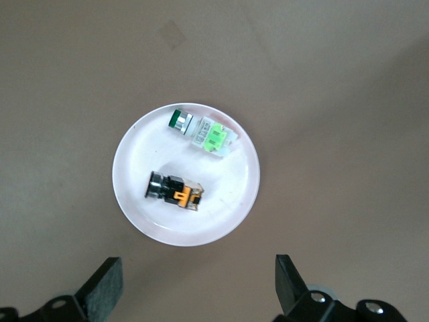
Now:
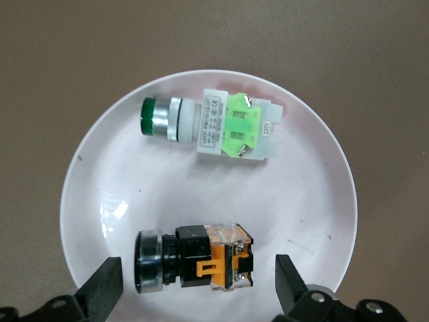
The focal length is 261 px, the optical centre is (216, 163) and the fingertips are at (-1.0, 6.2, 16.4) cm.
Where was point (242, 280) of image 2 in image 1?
[192, 207]
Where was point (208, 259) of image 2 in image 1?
[181, 192]
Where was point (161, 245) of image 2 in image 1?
[162, 180]
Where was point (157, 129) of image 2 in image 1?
[177, 126]
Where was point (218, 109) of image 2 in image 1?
[207, 127]
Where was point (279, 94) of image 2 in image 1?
[237, 129]
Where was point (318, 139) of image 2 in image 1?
[249, 155]
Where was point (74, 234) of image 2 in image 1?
[119, 162]
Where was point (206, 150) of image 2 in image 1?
[196, 144]
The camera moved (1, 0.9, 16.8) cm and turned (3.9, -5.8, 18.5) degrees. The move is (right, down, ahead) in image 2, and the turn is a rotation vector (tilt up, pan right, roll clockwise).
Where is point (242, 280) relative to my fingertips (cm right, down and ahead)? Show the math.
Match in image 1: (192, 207)
Lens distortion: small
Without the rotation = (192, 207) rotated by (-3.9, 5.8, -18.5) degrees = (236, 226)
Shift in y = 226 - 280 = -54 px
Pixels from centre = 226 - 163 = 63 px
Depth = (focal length × move down - pixels from centre × move ahead) / shift = (261 × 0.9 - 63 × 16.8) / (-54) = (234.9 - 1058.4) / (-54) = -823.5 / (-54) = 15.2 cm
Right of the camera = (x - centre x) × depth / focal length = (242 - 216) × 15.2 / 261 = 1.5 cm
Down from the camera = (y - centre y) × depth / focal length = (280 - 163) × 15.2 / 261 = 6.8 cm
From the fingertips = (right, down, depth) - fingertips = (1.5, 6.8, 15.2) - (-1.0, 6.2, 16.4) = (2.5, 0.6, -1.2) cm
Between the fingers? maybe
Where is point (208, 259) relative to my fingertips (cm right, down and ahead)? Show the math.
Match in image 1: (181, 192)
Lens distortion: small
Without the rotation = (181, 192) rotated by (-3.9, 5.8, -18.5) degrees = (221, 215)
Shift in y = 215 - 259 = -44 px
Pixels from centre = 215 - 163 = 52 px
Depth = (focal length × move down - pixels from centre × move ahead) / shift = (261 × 0.9 - 52 × 16.8) / (-44) = (234.9 - 873.6) / (-44) = -638.7 / (-44) = 14.5 cm
Right of the camera = (x - centre x) × depth / focal length = (208 - 216) × 14.5 / 261 = -0.4 cm
Down from the camera = (y - centre y) × depth / focal length = (259 - 163) × 14.5 / 261 = 5.3 cm
From the fingertips = (right, down, depth) - fingertips = (-0.4, 5.3, 14.5) - (-1.0, 6.2, 16.4) = (0.6, -0.9, -1.9) cm
Between the fingers? maybe
